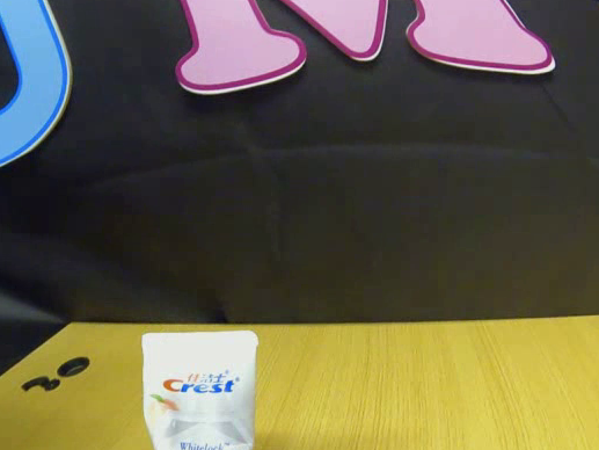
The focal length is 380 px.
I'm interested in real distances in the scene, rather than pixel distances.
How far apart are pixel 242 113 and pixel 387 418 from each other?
1.135 feet

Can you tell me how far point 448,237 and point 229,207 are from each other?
23.9 cm

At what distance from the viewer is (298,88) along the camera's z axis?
33.3cm

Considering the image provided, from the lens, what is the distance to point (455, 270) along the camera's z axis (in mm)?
402

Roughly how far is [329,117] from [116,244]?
31.1cm

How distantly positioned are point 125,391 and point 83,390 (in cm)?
6.9

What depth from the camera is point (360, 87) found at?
12.92 inches

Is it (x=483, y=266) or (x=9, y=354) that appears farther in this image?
(x=9, y=354)

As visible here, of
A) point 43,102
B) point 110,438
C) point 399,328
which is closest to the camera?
point 110,438

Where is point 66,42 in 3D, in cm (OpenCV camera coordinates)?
(-22.4, -25.0, 30.9)

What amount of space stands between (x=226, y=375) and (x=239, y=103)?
0.30 metres

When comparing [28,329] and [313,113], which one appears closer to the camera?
[313,113]

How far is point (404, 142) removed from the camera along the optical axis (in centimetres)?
34.7

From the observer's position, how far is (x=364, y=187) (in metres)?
0.37

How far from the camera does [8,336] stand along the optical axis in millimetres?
502

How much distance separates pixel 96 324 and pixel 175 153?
1.265 feet

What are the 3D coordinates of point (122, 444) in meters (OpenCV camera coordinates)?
(-0.164, 0.239, 0.270)

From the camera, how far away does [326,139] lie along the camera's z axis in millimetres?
355

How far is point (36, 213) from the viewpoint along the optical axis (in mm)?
410

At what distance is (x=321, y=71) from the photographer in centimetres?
32.4

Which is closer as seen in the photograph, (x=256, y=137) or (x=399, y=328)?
(x=256, y=137)

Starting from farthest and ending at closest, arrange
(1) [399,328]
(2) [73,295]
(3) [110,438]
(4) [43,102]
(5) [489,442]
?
(2) [73,295], (1) [399,328], (4) [43,102], (3) [110,438], (5) [489,442]

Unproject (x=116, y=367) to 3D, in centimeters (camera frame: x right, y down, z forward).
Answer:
(-23.7, 20.8, 41.0)
